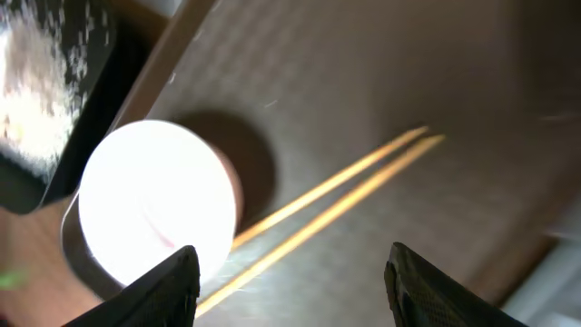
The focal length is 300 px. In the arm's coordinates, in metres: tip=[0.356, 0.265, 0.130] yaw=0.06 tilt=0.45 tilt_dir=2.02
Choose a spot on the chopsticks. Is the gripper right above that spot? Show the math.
Chopsticks: pixel (339, 178)
Spot straight below the gripper: (320, 204)
Error right in the picture ≈ 0.014 m
Error up in the picture ≈ 0.020 m
Picture right, in the arm's axes = (cos(yaw), sin(yaw)) = (cos(0.06), sin(0.06)) = (0.998, 0.060)
Picture up, in the arm's axes = (-sin(yaw), cos(yaw)) = (-0.060, 0.998)
Move = error right × picture right + error up × picture up = 0.014 × (0.998, 0.060) + 0.020 × (-0.060, 0.998) = (0.013, 0.021) m
Target = tip + move = (0.356, 0.265) + (0.013, 0.021) = (0.369, 0.286) m
Length of the move = √(0.013² + 0.021²) = 0.025 m
Lined up (within 0.02 m)? 0.025 ≥ 0.02, so no
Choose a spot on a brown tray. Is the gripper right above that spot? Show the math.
Brown tray: pixel (381, 82)
Spot straight below the gripper: (320, 204)
Error right in the picture ≈ 0.045 m
Error up in the picture ≈ 0.091 m
Picture right, in the arm's axes = (cos(yaw), sin(yaw)) = (cos(0.06), sin(0.06)) = (0.998, 0.060)
Picture up, in the arm's axes = (-sin(yaw), cos(yaw)) = (-0.060, 0.998)
Move = error right × picture right + error up × picture up = 0.045 × (0.998, 0.060) + 0.091 × (-0.060, 0.998) = (0.039, 0.094) m
Target = tip + move = (0.356, 0.265) + (0.039, 0.094) = (0.395, 0.359) m
Length of the move = √(0.039² + 0.094²) = 0.102 m
Lined up (within 0.02 m)? 0.102 ≥ 0.02, so no
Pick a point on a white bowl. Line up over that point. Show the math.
White bowl: pixel (154, 200)
Spot straight below the gripper: (320, 204)
Error right in the picture ≈ -0.141 m
Error up in the picture ≈ -0.002 m
Picture right, in the arm's axes = (cos(yaw), sin(yaw)) = (cos(0.06), sin(0.06)) = (0.998, 0.060)
Picture up, in the arm's axes = (-sin(yaw), cos(yaw)) = (-0.060, 0.998)
Move = error right × picture right + error up × picture up = -0.141 × (0.998, 0.060) + (-0.002) × (-0.060, 0.998) = (-0.141, -0.010) m
Target = tip + move = (0.356, 0.265) + (-0.141, -0.010) = (0.215, 0.255) m
Length of the move = √((-0.141)² + (-0.010)²) = 0.141 m
Lined up already (within 0.02 m)? 0.141 ≥ 0.02, so no
